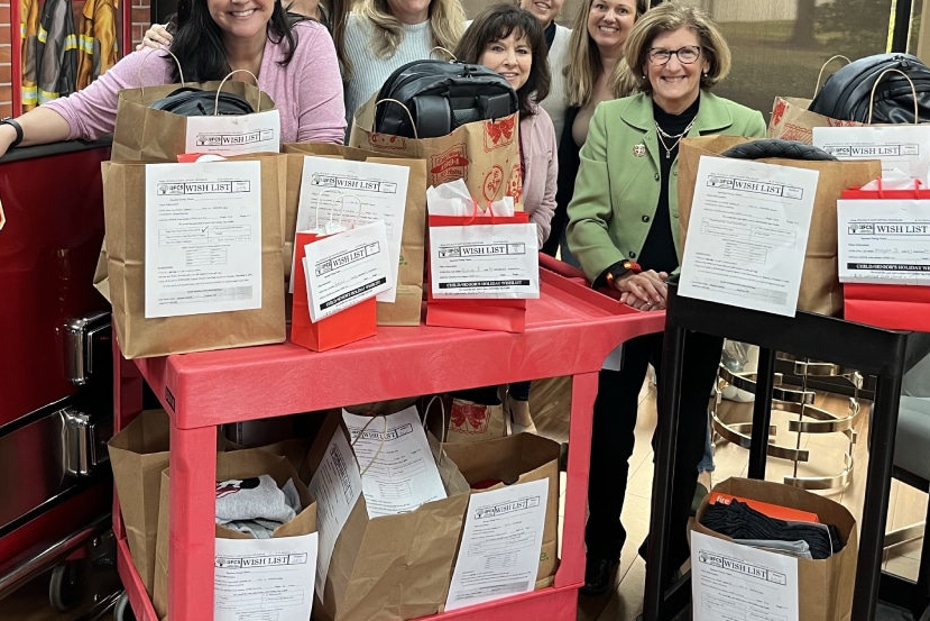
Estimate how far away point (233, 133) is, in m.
1.645
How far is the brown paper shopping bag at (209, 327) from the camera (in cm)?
156.5
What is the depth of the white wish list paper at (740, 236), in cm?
169.6
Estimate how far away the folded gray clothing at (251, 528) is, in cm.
178.0
